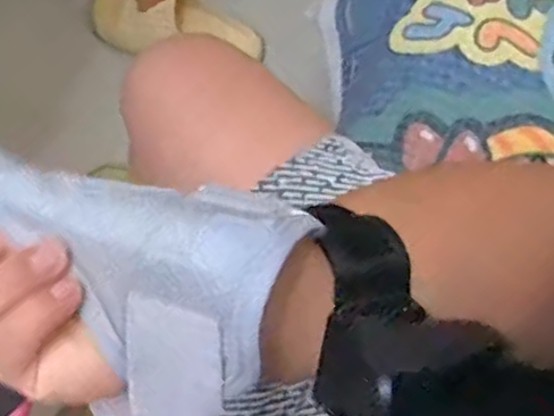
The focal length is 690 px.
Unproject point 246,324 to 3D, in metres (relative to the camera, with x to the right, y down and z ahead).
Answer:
(-0.012, 0.039, 0.240)

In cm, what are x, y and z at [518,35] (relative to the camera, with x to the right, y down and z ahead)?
(19.6, -14.7, 63.8)

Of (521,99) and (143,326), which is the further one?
(521,99)

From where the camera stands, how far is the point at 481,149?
0.604 m

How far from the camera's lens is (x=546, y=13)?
25.89 inches

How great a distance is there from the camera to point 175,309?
249 mm

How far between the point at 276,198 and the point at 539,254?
18.0 cm

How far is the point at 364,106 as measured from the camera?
25.67 inches

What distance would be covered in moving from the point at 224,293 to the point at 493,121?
427 mm

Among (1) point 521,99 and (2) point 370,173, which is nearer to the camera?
(2) point 370,173

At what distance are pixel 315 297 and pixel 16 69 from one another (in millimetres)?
1176

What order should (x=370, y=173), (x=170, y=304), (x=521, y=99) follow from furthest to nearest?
(x=521, y=99), (x=370, y=173), (x=170, y=304)

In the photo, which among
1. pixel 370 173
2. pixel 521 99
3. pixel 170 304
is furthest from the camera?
pixel 521 99

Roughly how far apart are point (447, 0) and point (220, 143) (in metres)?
0.268

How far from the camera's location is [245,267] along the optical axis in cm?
23.9

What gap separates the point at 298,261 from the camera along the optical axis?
0.294 meters

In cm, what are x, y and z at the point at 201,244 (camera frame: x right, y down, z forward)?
(-2.7, 1.3, 24.1)

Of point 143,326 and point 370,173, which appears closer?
point 143,326

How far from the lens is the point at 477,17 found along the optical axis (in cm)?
64.4

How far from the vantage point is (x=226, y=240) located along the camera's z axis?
0.793ft

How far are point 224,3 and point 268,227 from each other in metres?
1.025

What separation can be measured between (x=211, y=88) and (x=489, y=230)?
271 mm

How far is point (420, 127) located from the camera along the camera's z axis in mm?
614
